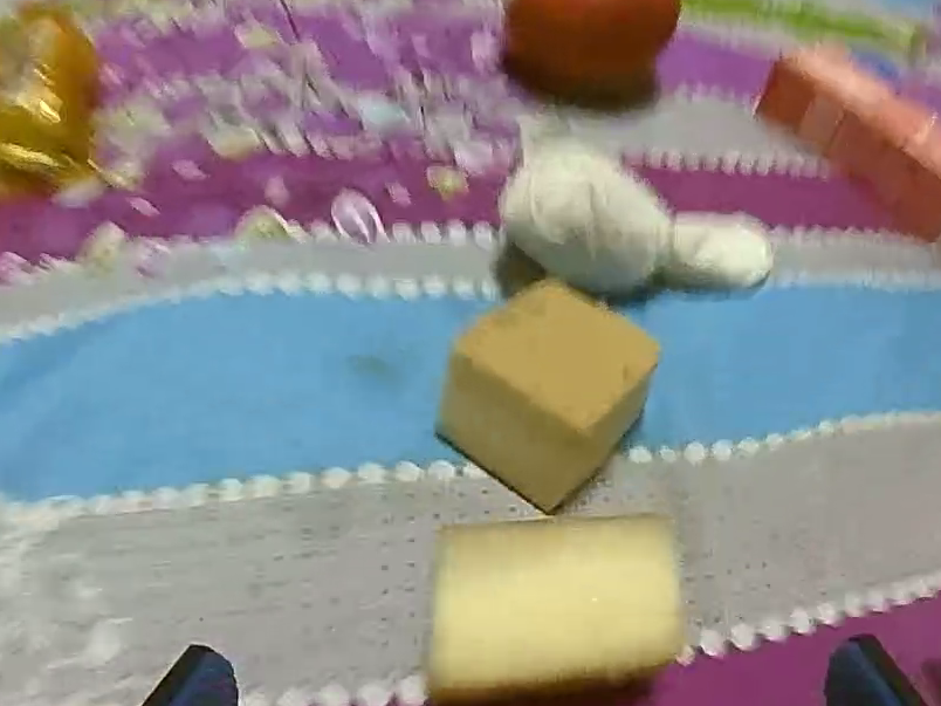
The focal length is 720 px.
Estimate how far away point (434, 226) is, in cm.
21.2
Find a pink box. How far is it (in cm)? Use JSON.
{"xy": [887, 150], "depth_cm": 27.1}
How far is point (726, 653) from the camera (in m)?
0.157
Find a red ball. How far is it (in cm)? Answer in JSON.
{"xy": [592, 16], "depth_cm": 25.5}
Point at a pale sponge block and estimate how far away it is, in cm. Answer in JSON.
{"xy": [548, 605], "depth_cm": 12.8}
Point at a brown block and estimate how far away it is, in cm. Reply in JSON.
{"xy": [543, 389], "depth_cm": 15.4}
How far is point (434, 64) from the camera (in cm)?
26.7
